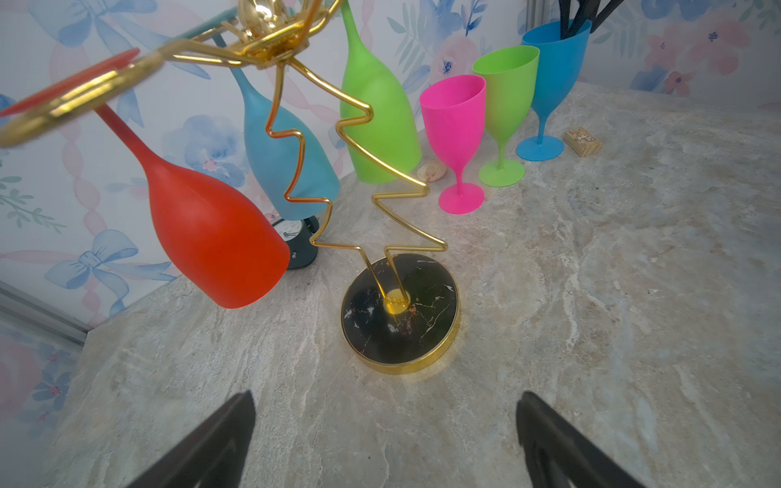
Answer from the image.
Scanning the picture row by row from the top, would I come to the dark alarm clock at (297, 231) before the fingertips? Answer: Yes.
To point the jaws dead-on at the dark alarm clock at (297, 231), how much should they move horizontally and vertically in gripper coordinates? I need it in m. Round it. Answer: Left by 0.14m, then down by 0.09m.
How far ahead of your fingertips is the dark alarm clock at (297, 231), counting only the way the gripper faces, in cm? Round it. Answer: 36cm.
